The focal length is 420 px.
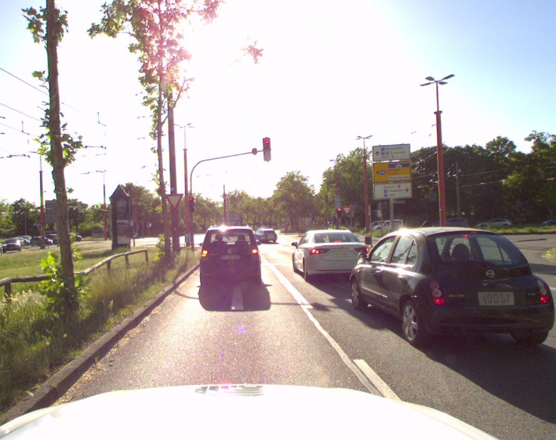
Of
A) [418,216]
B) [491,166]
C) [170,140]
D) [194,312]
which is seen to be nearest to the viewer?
[194,312]

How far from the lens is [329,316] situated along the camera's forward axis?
7155mm

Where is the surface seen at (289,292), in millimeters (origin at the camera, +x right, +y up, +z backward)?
(200, -1674, -9872)

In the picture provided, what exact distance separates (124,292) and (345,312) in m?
4.17

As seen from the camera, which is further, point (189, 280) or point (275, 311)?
point (189, 280)

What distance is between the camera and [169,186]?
15.5 meters

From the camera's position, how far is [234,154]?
20674 mm

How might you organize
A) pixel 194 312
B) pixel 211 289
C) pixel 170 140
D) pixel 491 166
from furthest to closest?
pixel 491 166
pixel 170 140
pixel 211 289
pixel 194 312

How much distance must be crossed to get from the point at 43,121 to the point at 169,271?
720cm

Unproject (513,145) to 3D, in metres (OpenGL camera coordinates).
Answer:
(37.26, 11.80, -73.38)

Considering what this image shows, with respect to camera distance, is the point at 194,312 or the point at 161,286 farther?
the point at 161,286

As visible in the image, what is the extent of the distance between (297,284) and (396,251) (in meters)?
5.10

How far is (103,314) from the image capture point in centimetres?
625

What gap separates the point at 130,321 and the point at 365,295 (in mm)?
4070

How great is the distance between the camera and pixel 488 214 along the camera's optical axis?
7191 cm

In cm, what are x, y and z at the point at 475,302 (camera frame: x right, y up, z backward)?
(231, -98, -533)

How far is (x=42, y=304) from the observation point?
6.38 m

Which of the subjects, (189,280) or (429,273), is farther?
(189,280)

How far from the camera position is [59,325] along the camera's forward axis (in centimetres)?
561

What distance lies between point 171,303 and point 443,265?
5.36 meters

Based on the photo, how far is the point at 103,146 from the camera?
17.7m

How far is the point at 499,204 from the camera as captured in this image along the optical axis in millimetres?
71116

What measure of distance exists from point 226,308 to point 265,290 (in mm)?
2541
